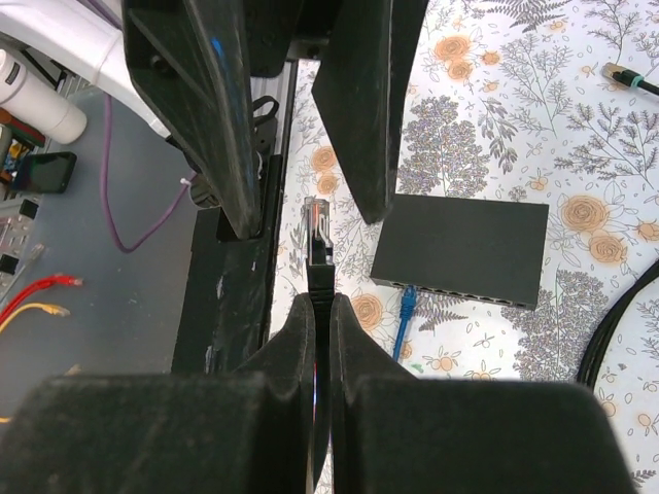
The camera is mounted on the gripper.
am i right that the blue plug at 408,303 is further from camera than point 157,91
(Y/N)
Y.

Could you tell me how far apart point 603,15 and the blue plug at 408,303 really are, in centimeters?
40.9 centimeters.

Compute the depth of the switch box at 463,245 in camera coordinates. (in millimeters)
398 millimeters.

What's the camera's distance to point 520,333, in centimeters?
37.3 centimeters.

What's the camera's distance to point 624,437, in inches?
12.5 inches.

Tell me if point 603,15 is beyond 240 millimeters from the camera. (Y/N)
Y.

